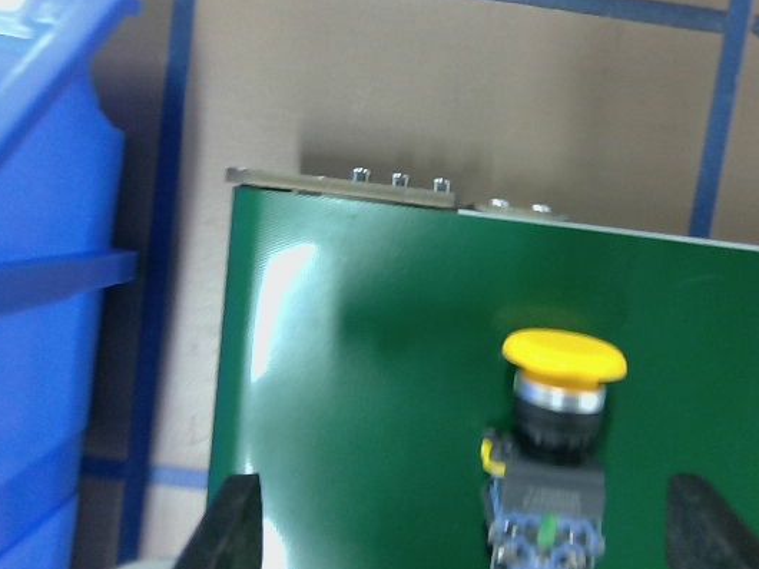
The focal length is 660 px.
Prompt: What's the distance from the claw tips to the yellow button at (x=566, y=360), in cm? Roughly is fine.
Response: 9

